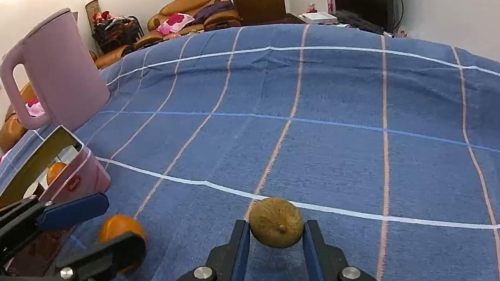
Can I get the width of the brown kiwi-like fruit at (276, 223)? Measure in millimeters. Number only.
27
